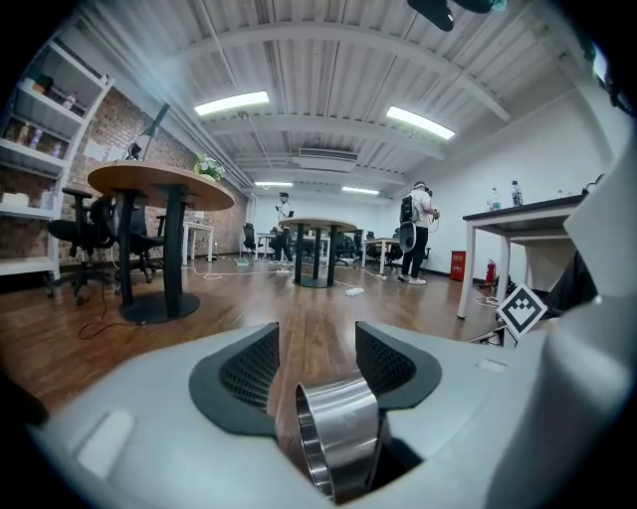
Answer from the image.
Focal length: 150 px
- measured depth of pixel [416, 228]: 205 cm
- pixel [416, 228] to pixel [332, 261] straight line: 146 cm
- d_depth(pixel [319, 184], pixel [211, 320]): 444 cm
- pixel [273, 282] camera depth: 172 cm
